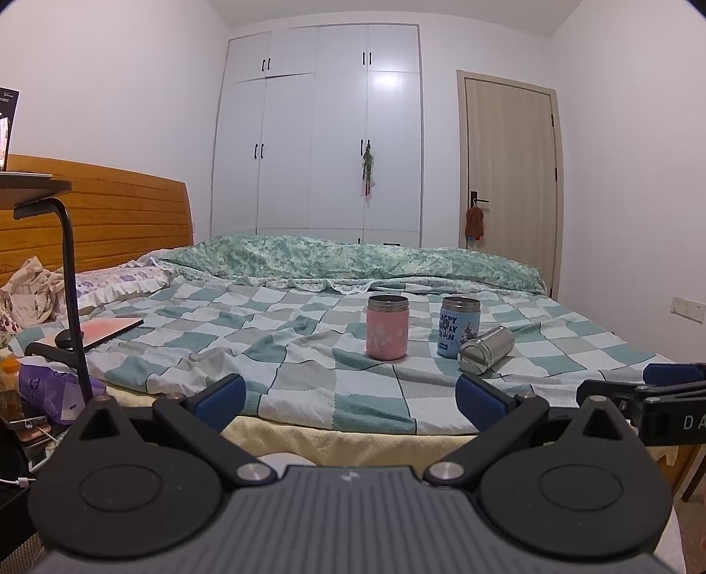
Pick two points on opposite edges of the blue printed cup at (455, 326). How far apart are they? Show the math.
True size ≈ 7.7 cm
Edge pixels: (438, 325), (479, 329)
Apparent size = √((479 - 438)² + (329 - 325)²) = 41 px
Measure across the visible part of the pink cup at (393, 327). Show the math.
True size ≈ 7.8 cm
Edge pixels: (366, 327), (409, 327)
Apparent size = 409 - 366 = 43 px
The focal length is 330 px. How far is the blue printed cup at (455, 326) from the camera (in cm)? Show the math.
Depth = focal length · true size / apparent size = 330 · 7.7 / 41 = 62.0 cm
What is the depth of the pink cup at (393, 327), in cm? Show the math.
Depth = focal length · true size / apparent size = 330 · 7.8 / 43 = 59.9 cm
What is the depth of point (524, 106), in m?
2.06
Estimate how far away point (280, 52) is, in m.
2.14
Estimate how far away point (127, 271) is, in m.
1.05
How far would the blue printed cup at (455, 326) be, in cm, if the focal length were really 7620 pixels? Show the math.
Depth = focal length · true size / apparent size = 7620 · 7.7 / 41 = 1431.1 cm
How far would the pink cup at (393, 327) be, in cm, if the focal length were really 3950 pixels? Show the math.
Depth = focal length · true size / apparent size = 3950 · 7.8 / 43 = 716.5 cm
